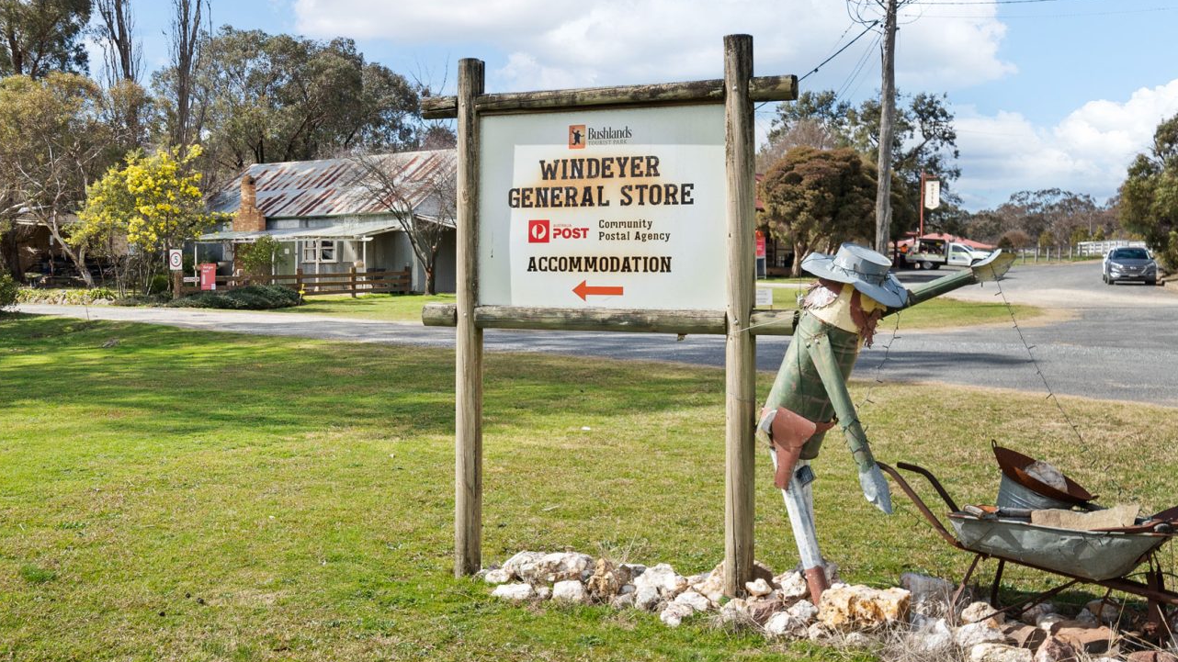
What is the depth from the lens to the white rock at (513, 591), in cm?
518.4
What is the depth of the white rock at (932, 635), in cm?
436.3
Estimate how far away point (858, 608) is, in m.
4.53
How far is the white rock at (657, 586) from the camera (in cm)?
518.0
